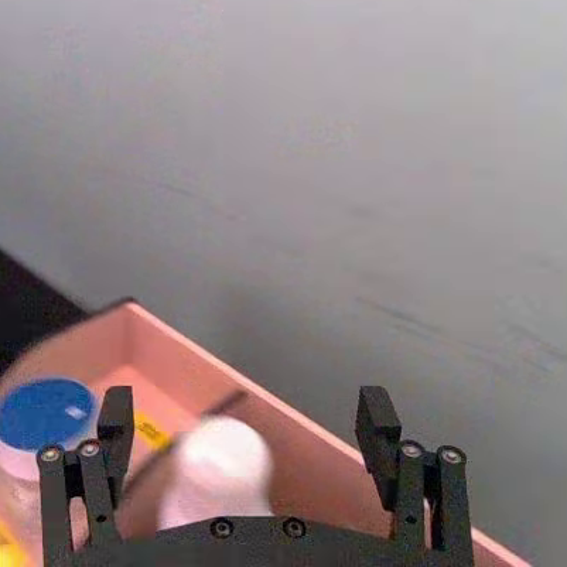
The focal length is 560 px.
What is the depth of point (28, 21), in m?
0.517
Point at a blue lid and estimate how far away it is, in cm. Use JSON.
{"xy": [45, 412], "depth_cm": 28.6}
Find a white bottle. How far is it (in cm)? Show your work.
Position in the image: (225, 464)
Edge pixels: (174, 473), (270, 473)
Apparent size = 270 - 174 = 96 px
True size ≈ 3.6 cm
Distance from the camera = focal length · true size / apparent size = 560 · 3.6 / 96 = 21.0 cm
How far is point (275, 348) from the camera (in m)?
0.435
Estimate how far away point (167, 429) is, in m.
0.357
